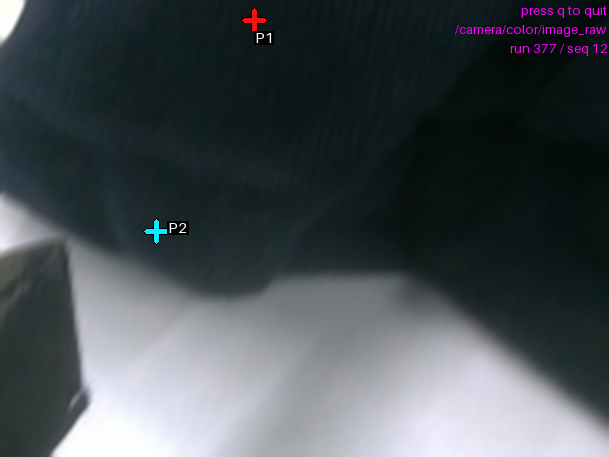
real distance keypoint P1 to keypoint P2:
4.6 cm.
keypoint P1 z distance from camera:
11.0 cm.
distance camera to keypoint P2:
13.3 cm.
